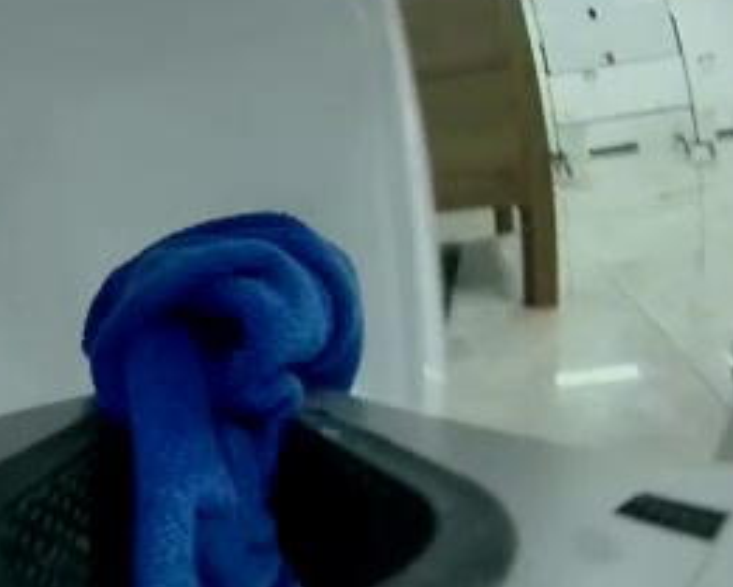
**Tell me how far into the scene point x=422, y=85 sits, measured from the camera.
Options: 17 in | 29 in**
29 in

**Estimate how far from the lens point x=526, y=256 is.
Options: 17 in | 61 in | 33 in | 9 in**
33 in

**Taking depth into account, what's the distance between point x=133, y=400 and point x=526, y=256?
Options: 62 in | 33 in | 17 in | 117 in**
33 in

